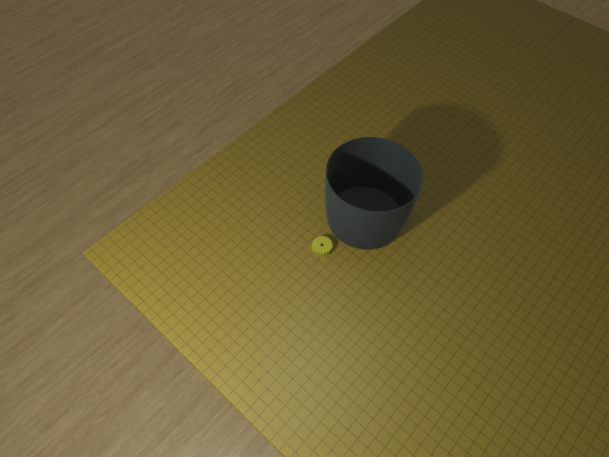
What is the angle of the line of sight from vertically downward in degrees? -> 33
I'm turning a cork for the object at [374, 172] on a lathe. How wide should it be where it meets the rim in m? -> 0.180
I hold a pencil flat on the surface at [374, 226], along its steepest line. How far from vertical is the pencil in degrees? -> 2
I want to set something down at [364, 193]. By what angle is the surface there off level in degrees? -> 0
